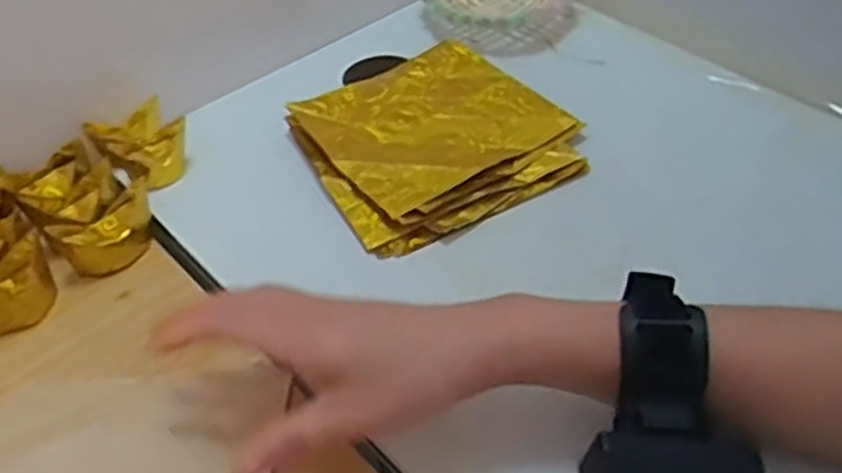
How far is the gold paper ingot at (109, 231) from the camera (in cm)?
51.7
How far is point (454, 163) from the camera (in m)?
0.558
